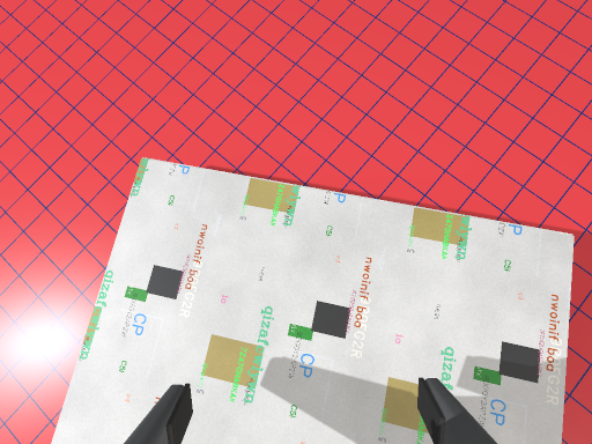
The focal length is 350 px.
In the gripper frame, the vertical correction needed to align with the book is 0.5 inches up.
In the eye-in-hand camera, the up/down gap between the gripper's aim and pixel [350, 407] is 0.8 inches down.
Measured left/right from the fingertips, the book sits 0.3 inches to the right.
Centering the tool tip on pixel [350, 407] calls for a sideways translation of 0.8 inches to the right.
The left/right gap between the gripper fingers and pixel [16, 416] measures 6.2 inches to the left.
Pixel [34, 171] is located 8.5 inches from the end effector's fingertips.
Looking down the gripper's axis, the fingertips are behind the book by 1.4 inches.
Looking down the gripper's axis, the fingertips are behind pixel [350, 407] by 0.7 inches.
